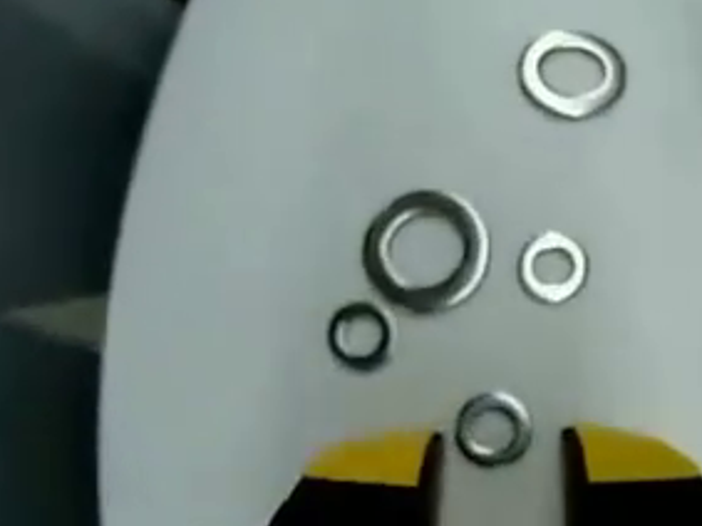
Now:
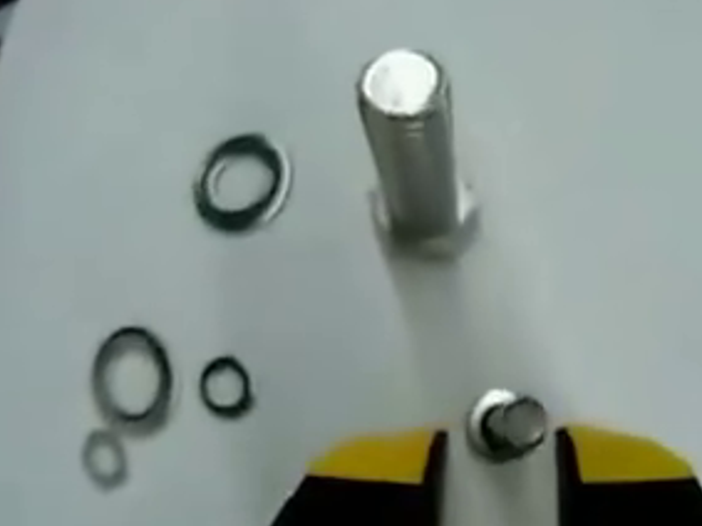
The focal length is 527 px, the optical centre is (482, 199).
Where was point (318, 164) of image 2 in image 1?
[641, 72]
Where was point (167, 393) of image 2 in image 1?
[460, 268]
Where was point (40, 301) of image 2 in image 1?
[282, 157]
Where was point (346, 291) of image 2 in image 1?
[675, 189]
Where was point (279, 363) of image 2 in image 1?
[604, 248]
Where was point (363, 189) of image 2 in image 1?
[686, 102]
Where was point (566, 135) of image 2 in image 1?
out of view
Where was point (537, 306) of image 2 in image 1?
out of view
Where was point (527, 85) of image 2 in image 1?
out of view
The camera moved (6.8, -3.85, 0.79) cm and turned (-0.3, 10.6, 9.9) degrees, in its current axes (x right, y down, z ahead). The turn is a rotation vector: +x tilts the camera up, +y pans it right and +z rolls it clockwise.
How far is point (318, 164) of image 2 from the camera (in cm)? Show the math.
Match in image 1: (641, 72)
Lens distortion: too large to triangulate
Depth ≈ 16.8 cm
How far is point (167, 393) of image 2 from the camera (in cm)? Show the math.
Match in image 1: (460, 268)
Lens distortion: too large to triangulate
Depth ≈ 13.3 cm
